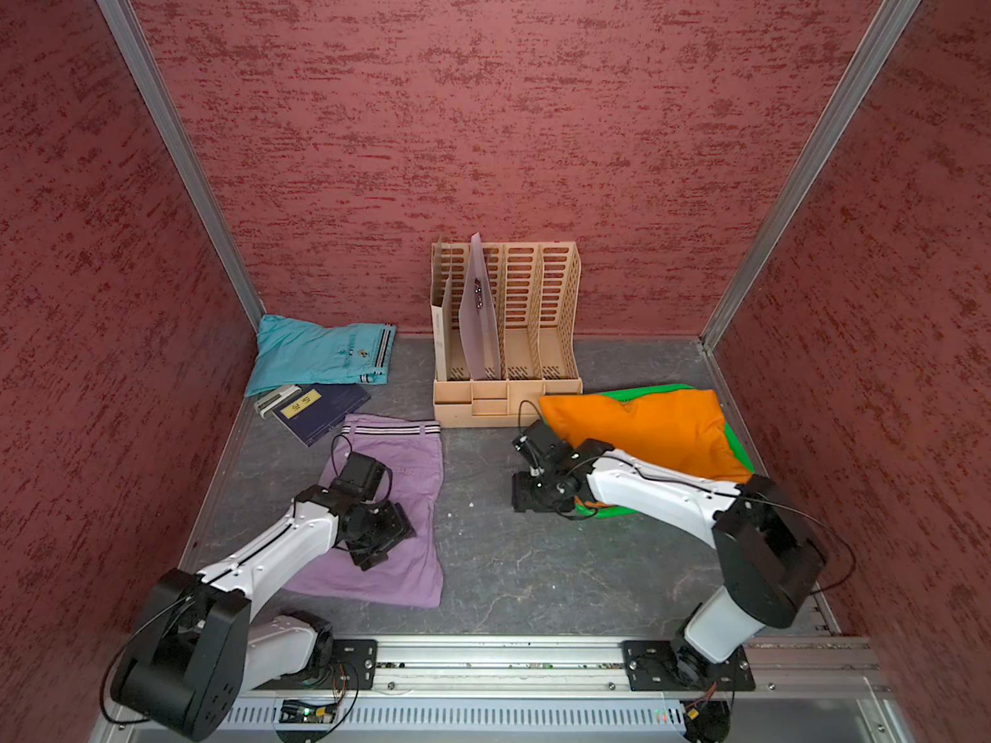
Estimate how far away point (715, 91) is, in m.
0.809
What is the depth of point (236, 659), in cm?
43.4
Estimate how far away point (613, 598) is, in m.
0.827
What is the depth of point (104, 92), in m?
0.708
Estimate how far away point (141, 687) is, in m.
0.413
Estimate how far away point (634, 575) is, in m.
0.861
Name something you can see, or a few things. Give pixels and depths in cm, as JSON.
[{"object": "folded teal shirt", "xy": [289, 352], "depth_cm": 115.5}, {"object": "lilac paper folder", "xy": [480, 352], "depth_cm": 119.1}, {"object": "cardboard sheet in organizer", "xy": [441, 317], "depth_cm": 87.3}]
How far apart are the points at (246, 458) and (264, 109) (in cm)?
69.1
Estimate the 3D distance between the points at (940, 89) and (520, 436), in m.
0.785
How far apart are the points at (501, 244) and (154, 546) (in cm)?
90.5
